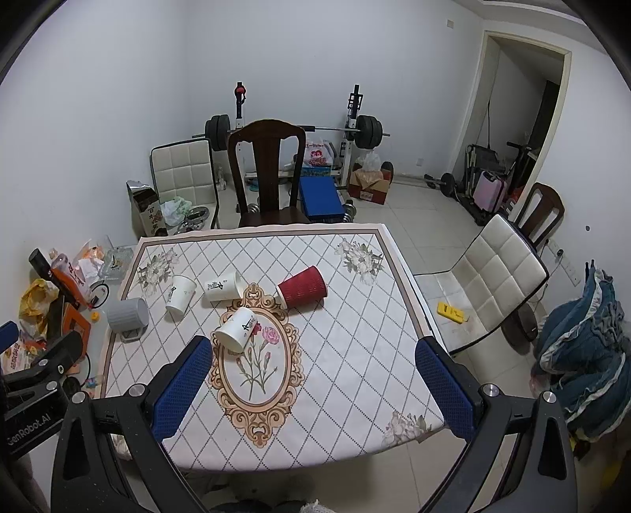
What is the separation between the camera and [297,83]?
5.718 ft

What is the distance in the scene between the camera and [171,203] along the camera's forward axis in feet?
3.964

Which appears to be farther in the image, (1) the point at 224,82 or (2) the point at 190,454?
(1) the point at 224,82

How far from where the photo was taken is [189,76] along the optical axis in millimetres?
1449

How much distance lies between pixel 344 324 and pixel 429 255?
1.568 meters

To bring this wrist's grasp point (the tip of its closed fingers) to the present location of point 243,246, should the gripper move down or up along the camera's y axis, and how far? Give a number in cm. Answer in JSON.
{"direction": "up", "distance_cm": 10.4}

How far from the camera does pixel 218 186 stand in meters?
2.249

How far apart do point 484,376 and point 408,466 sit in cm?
77.2

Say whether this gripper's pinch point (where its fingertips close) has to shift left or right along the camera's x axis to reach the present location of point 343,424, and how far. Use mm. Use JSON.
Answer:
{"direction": "right", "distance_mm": 61}

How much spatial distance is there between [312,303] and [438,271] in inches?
59.12

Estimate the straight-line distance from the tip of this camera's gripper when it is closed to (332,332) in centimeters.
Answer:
46.8

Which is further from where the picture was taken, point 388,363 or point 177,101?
point 177,101

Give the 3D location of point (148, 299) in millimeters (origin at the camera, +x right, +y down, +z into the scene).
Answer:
(-479, 92, 585)

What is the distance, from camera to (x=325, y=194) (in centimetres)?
189.5

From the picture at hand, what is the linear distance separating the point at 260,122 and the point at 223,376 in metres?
1.170

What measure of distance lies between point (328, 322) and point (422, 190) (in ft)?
8.775

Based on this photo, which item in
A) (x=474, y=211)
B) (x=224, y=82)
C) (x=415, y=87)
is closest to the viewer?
(x=224, y=82)

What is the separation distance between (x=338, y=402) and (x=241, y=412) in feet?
0.682

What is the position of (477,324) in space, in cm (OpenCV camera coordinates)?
(77.6, 27.0, 94.2)

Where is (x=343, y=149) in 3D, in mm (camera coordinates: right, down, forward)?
(295, -1166, 2191)

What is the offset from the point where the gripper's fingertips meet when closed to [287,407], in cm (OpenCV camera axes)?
(-5.7, 25.5, 32.0)

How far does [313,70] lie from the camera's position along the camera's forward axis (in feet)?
5.433

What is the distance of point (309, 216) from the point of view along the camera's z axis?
174.0 centimetres

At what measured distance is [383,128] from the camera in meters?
2.208

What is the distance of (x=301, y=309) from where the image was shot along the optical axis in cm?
61.6

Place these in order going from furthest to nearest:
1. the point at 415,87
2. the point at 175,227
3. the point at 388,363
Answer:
the point at 415,87 > the point at 175,227 > the point at 388,363

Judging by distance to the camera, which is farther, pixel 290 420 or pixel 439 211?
pixel 439 211
